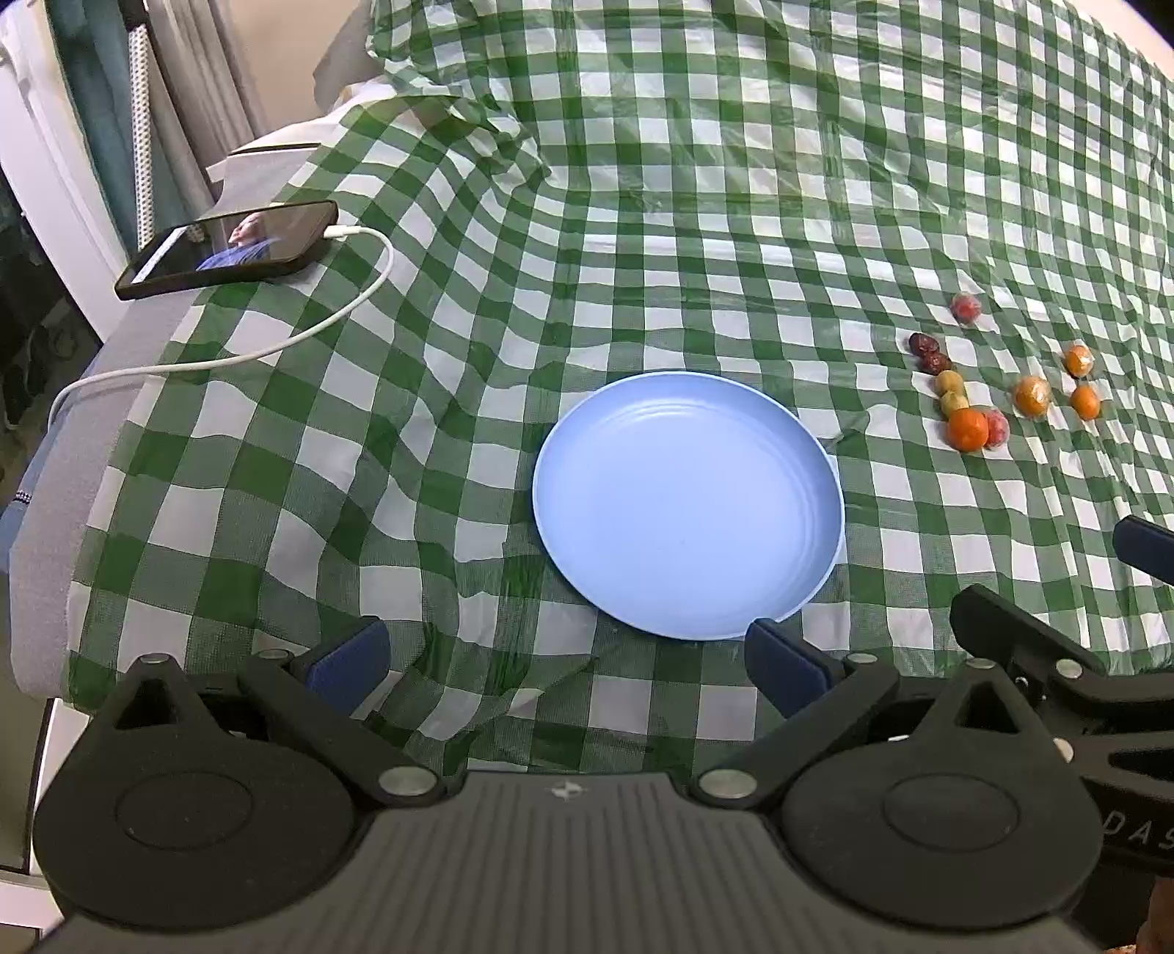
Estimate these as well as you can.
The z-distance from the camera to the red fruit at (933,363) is 16 inches.
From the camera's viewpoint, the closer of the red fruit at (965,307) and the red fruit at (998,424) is the red fruit at (998,424).
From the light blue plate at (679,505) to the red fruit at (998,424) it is 12 inches.
